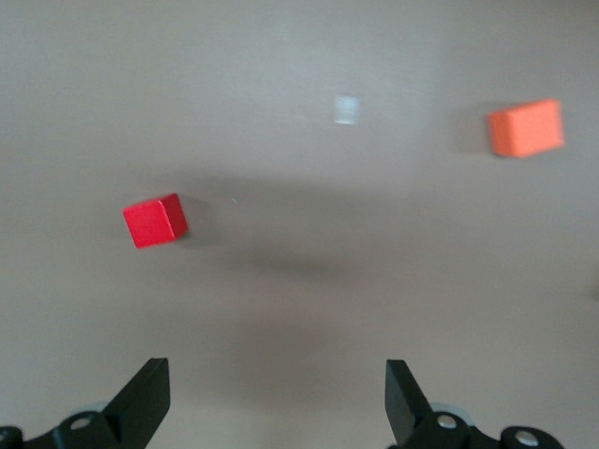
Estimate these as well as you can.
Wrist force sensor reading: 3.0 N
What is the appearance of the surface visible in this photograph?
The surface is plain, smooth and greyish, with soft shadows across it.
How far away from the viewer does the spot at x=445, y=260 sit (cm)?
47.4
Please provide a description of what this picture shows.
The picture shows a red block and an orange block resting on a plain grey surface, with two black gripper fingers visible at the bottom edge.
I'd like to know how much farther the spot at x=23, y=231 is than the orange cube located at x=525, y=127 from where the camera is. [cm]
8.7
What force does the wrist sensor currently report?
3.0 N
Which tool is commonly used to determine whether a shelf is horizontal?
A spirit level
